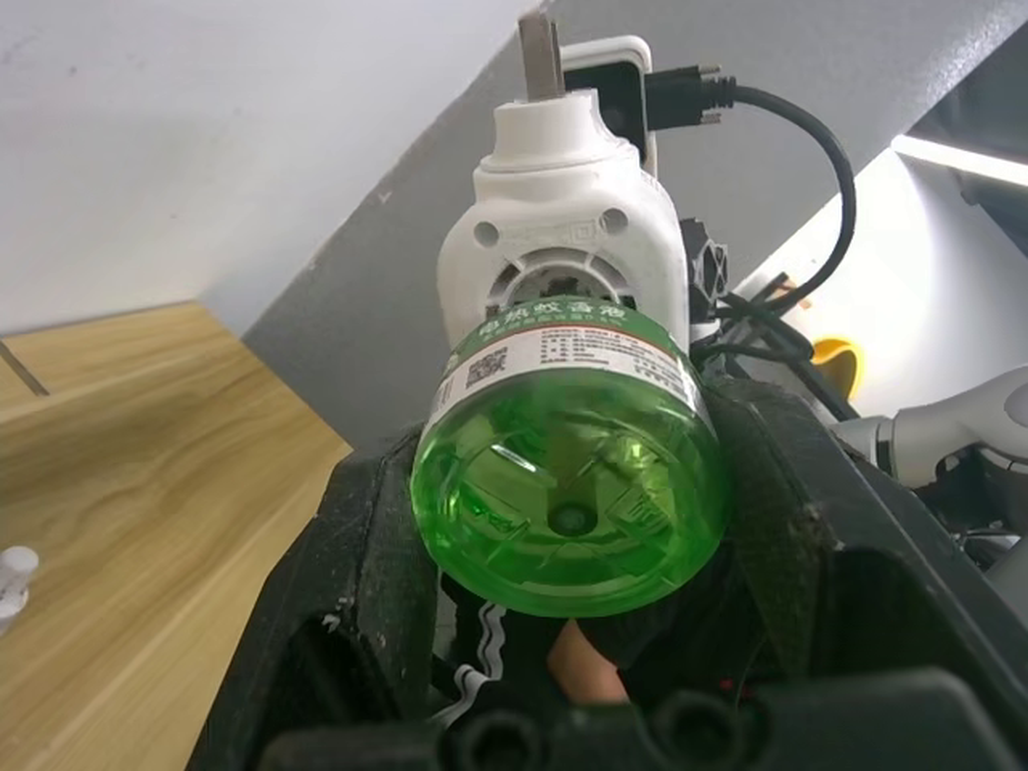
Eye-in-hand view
**How far should the jaws open to grab the green liquid bottle?**
roughly 0.041 m

**How far is the metal prong seen at x=548, y=57 from where the picture was taken?**
roughly 0.124 m

**Estimate depth: the green liquid bottle.**
roughly 0.086 m

